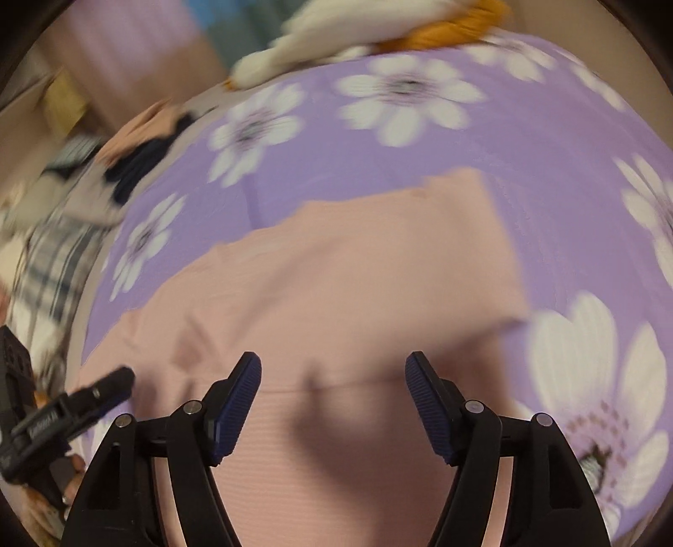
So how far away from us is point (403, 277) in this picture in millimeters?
About 192 mm

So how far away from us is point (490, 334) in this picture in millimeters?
About 153 mm

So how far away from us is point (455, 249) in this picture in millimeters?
About 195 mm

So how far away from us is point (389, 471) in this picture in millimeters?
About 134 mm

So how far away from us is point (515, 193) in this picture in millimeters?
About 198 mm

